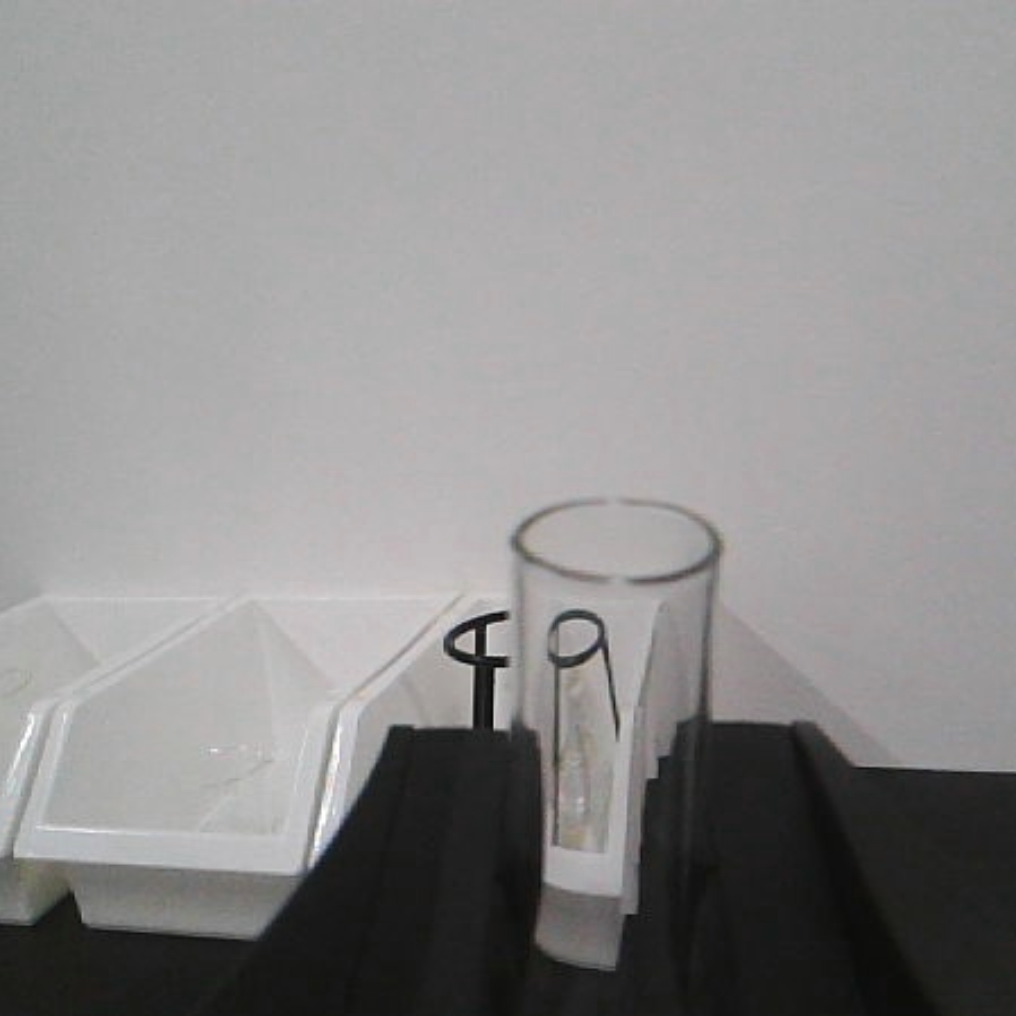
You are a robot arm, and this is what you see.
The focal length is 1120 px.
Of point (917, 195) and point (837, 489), point (917, 195) is higher.
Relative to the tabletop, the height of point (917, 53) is 407 mm.
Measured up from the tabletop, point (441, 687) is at 80 mm.
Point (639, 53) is 423 mm above the tabletop.
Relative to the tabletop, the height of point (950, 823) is 0 mm.
